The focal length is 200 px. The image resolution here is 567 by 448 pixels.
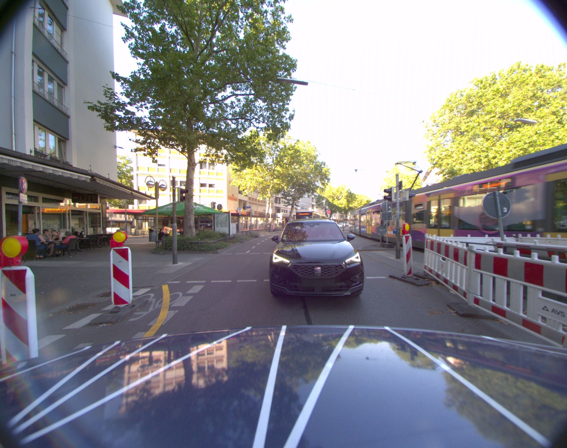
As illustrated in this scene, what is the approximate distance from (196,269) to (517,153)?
121 ft

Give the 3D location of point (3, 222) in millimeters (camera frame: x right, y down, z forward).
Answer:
(-11333, -149, 8020)

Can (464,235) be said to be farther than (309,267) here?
Yes

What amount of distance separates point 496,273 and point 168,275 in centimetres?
782

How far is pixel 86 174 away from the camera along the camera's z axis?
27.1 feet

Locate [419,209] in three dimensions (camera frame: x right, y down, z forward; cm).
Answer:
(666, -82, 982)

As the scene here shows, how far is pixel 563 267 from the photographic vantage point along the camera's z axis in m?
2.98

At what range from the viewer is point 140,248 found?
1319 cm

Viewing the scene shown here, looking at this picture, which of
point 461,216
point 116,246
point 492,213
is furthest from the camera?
point 116,246

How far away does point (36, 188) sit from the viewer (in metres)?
9.50

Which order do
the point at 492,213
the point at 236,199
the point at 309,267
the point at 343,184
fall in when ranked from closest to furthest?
1. the point at 309,267
2. the point at 492,213
3. the point at 236,199
4. the point at 343,184

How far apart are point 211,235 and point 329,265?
10.3 meters

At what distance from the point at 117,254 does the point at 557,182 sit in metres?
16.8

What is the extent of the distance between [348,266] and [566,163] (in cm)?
613

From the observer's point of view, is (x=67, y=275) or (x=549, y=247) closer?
(x=549, y=247)

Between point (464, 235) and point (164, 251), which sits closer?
point (464, 235)

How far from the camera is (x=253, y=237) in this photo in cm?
2006

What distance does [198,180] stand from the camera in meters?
30.8

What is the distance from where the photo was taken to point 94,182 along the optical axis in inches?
346

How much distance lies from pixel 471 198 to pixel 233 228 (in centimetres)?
1694

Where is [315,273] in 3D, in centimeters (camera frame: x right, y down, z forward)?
(51, 78, 330)

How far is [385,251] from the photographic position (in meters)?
10.3

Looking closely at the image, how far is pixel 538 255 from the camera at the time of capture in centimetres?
459
